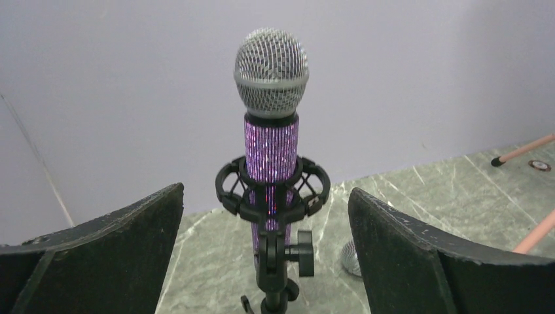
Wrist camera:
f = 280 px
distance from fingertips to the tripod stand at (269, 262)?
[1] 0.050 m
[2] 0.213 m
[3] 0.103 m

[1] 0.050 m

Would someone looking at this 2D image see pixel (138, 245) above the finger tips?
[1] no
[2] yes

[1] no

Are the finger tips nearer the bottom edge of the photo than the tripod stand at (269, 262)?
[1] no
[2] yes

[1] no

